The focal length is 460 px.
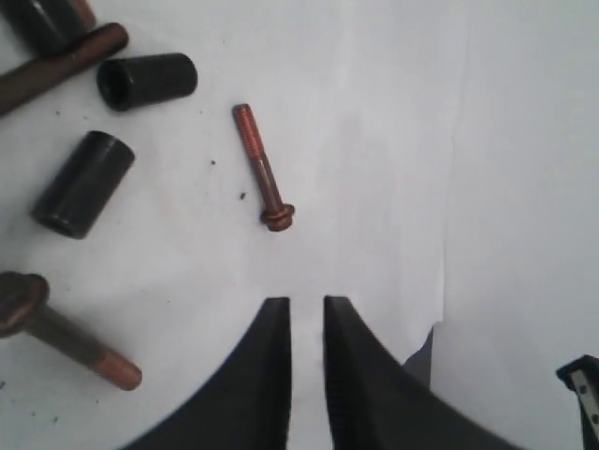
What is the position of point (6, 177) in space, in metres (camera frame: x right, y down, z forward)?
(-0.089, -0.008, 0.141)

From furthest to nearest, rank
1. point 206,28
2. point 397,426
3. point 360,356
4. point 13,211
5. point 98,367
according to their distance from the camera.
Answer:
point 206,28
point 98,367
point 13,211
point 360,356
point 397,426

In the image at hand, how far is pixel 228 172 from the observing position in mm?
231

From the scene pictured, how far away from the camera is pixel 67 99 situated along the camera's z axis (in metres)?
0.156

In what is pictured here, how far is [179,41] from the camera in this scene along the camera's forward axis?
0.196 metres

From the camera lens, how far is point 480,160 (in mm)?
637

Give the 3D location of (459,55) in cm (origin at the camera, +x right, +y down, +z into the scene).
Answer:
(21.0, -19.7, 61.5)

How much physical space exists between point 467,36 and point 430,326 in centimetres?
39.7

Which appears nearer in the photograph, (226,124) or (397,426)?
(397,426)

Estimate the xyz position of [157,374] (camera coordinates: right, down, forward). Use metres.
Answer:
(-0.062, 0.073, 0.202)

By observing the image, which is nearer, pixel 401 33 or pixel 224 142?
pixel 224 142

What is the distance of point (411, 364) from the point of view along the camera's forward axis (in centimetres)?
57.7

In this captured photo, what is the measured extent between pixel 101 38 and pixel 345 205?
230 mm

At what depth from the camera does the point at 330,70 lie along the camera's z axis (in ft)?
1.028

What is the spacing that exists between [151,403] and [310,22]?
0.742 ft

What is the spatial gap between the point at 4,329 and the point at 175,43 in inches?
4.91

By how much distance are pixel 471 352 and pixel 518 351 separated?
0.060 metres

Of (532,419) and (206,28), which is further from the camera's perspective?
(532,419)

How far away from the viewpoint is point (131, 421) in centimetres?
19.1

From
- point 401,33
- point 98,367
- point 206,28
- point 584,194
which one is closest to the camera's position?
point 98,367

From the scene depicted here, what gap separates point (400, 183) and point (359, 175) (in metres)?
0.102

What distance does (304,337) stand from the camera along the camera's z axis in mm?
315

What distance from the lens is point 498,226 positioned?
62.9cm
